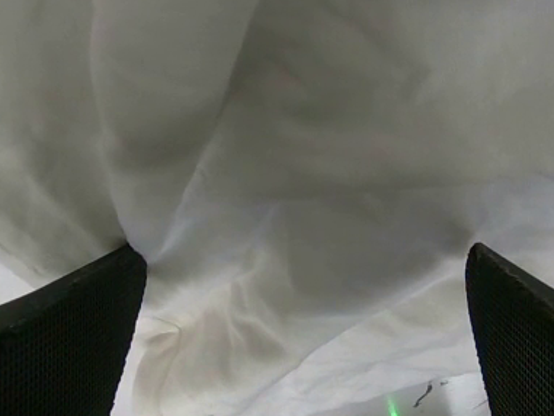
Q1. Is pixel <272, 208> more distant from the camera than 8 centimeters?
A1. yes

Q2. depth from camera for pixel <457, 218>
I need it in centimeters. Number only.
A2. 13.5

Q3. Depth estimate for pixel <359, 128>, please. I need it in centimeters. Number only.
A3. 11.5

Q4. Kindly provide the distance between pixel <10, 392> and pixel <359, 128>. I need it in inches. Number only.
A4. 3.0

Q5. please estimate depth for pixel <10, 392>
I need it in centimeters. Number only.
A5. 9.1

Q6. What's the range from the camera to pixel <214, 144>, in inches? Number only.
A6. 4.7

